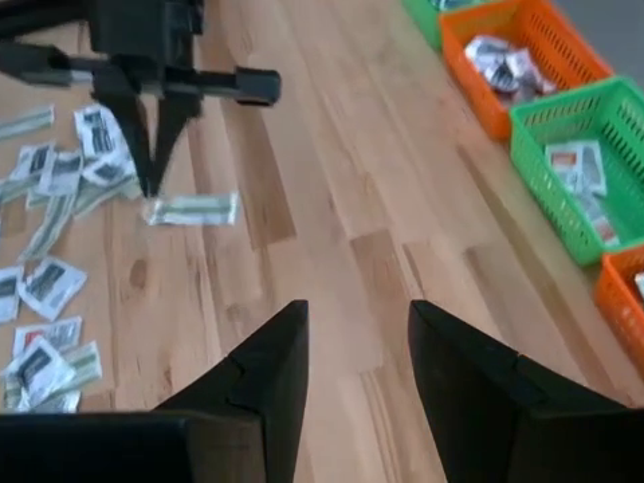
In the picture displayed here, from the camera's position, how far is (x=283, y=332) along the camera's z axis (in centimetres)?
8.5

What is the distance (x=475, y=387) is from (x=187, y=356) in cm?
33.2

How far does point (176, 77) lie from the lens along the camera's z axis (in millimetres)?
300

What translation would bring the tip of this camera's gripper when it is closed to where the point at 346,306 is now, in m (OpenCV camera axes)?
(0.010, 0.037, 0.261)

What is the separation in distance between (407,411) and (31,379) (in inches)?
12.13

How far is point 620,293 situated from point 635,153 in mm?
159

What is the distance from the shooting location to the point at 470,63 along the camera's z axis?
16.19 inches

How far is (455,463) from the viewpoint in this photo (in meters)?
0.079

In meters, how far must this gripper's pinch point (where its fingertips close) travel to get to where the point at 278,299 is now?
0.277

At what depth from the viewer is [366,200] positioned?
0.419 m

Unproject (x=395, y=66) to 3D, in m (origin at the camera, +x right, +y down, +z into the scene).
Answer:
(0.085, -0.204, 0.505)

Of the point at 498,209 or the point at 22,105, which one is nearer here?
the point at 498,209

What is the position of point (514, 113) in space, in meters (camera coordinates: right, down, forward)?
(0.166, -0.111, 0.374)

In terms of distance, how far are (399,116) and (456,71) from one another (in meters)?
0.076

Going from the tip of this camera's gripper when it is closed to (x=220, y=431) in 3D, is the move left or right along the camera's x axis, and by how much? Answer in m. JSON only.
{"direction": "left", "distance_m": 0.021}

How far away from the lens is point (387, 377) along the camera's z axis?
1.108 feet

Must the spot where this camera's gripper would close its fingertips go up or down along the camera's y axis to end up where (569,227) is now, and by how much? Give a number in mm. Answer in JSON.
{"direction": "up", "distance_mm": 30}

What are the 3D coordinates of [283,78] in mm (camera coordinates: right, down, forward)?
(-45, -193, 516)

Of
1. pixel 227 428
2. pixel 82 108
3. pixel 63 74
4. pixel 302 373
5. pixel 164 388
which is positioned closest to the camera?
pixel 227 428

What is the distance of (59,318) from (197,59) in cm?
34.8

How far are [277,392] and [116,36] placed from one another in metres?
0.253

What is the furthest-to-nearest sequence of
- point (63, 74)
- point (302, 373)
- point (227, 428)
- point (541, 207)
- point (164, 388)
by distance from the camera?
point (541, 207) → point (164, 388) → point (63, 74) → point (302, 373) → point (227, 428)

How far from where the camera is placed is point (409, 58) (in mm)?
508

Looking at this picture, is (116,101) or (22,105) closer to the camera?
(116,101)

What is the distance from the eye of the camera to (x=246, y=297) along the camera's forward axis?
1.260 ft

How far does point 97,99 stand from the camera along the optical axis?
0.291 metres

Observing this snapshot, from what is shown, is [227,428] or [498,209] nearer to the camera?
[227,428]
